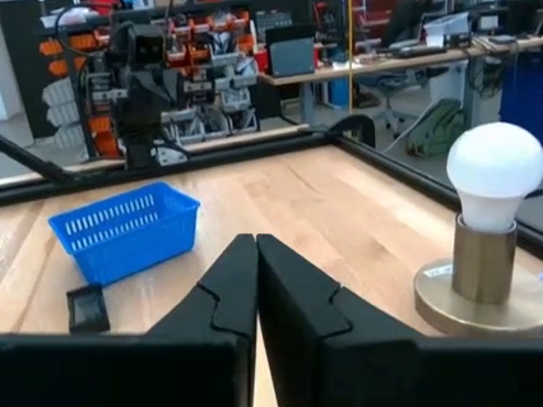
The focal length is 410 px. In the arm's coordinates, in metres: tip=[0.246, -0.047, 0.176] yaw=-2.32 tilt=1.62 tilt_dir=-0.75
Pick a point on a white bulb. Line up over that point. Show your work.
White bulb: pixel (496, 160)
Where the gripper would land: below the image
Offset right in the image ≈ 0.174 m
Offset up in the image ≈ 0.167 m
Image right, in the arm's axes = (cos(yaw), sin(yaw)) = (cos(-2.32), sin(-2.32)) = (-0.681, -0.732)
Image up, in the arm's axes = (-sin(yaw), cos(yaw)) = (0.732, -0.681)
Move = offset right × image right + offset up × image up = 0.174 × (-0.681, -0.732) + 0.167 × (0.732, -0.681) = (0.004, -0.241) m
New position = tip + move = (0.246, -0.047) + (0.004, -0.241) = (0.250, -0.288) m
Distance to move = √(0.004² + (-0.241)²) = 0.241 m
Lined up before the move (within 0.02 m)? 0.241 ≥ 0.02, so no
